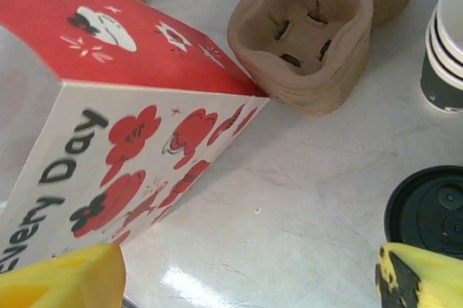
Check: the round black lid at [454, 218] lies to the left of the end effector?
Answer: Nope.
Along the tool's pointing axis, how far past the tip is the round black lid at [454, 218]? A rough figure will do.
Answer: 12 cm.
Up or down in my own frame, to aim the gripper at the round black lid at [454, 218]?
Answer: Down.
